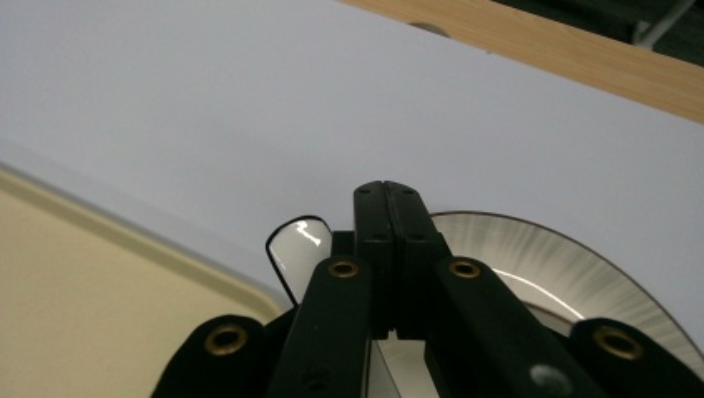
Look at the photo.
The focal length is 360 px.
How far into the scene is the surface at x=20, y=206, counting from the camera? around 18.6 centimetres
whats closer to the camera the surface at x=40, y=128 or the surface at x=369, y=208 the surface at x=369, y=208
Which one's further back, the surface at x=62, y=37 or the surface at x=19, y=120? the surface at x=62, y=37
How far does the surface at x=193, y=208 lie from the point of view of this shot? around 19.6 centimetres
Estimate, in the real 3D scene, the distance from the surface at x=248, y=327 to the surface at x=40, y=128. around 23.3 centimetres
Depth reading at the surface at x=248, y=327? around 6.2 centimetres
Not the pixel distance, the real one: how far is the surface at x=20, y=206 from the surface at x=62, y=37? around 13.3 centimetres
